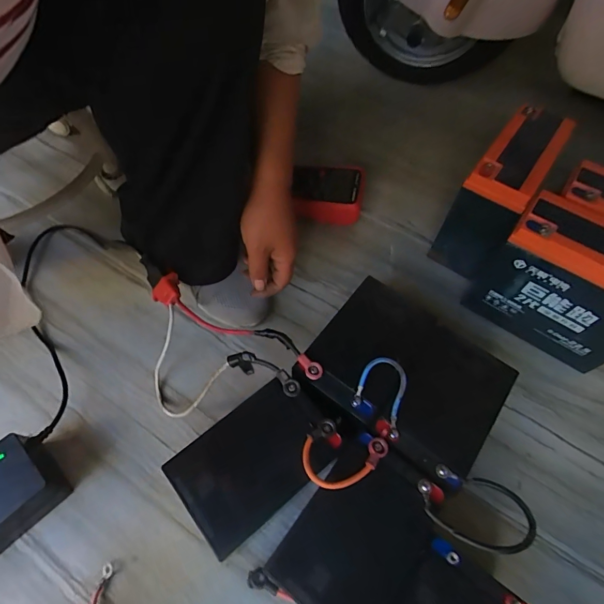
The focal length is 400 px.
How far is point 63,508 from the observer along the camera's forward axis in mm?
433

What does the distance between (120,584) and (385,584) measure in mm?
265

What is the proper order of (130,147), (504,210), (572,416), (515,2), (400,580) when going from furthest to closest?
(515,2) → (572,416) → (504,210) → (130,147) → (400,580)

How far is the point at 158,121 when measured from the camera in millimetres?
329

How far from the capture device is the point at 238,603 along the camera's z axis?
0.396 m

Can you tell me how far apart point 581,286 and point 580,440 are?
204mm

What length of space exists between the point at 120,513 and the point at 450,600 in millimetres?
338

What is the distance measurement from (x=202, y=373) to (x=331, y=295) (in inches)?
8.33

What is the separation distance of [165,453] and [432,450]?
0.297 m

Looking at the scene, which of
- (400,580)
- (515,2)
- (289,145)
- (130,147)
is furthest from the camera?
(515,2)

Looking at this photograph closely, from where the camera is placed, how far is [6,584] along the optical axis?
0.396m

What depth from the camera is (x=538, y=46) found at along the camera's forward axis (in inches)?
27.15

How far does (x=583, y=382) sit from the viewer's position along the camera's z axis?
0.535 metres

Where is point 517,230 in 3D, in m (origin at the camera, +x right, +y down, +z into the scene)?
(0.236, -0.078, 0.434)

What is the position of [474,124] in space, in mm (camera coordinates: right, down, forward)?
(336, -345, 773)

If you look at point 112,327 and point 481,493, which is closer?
point 481,493

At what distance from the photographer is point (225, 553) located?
335 millimetres

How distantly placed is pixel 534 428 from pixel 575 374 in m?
0.107

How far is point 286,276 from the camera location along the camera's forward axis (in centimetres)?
46.4

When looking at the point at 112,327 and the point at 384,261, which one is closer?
the point at 112,327

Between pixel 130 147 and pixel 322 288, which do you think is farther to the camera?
pixel 322 288

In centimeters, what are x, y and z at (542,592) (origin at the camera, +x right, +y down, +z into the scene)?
(24.9, 30.1, 41.0)

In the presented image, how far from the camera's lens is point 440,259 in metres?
0.585
